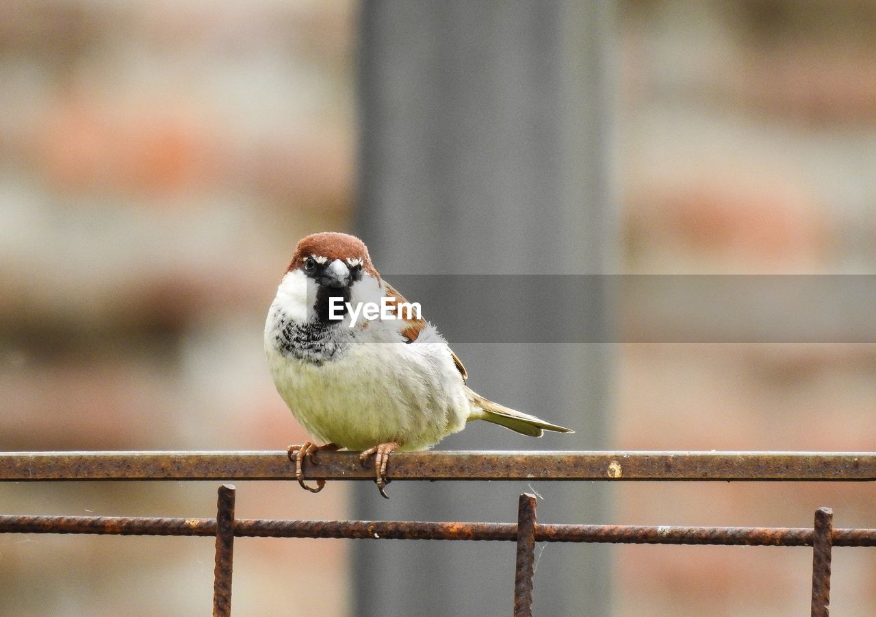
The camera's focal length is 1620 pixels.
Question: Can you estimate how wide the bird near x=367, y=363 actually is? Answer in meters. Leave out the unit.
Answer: 0.063

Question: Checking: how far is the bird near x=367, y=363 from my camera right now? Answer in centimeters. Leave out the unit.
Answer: 50.9

